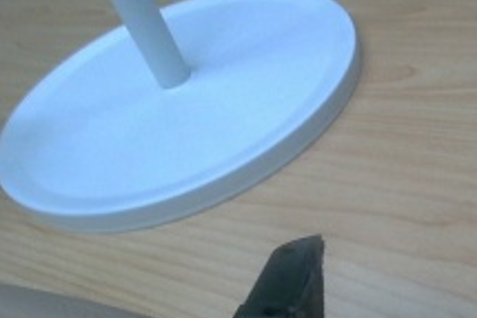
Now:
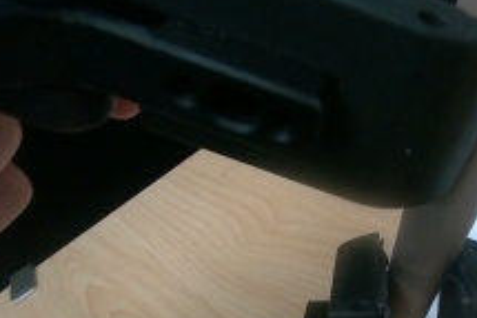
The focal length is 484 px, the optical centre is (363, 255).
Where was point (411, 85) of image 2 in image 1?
moved
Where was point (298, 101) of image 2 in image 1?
moved
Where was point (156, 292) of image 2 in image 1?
out of view
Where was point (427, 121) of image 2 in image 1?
moved
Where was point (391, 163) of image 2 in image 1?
moved
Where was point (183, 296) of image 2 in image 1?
out of view
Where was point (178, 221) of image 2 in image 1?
out of view
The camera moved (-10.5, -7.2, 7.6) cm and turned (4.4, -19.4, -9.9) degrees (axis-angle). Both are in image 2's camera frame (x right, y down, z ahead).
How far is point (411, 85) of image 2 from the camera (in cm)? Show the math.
In image 1: it moved, so can't triangulate
Depth ≈ 4.9 cm
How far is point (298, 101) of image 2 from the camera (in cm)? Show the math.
In image 1: it moved, so can't triangulate
Depth ≈ 4.9 cm
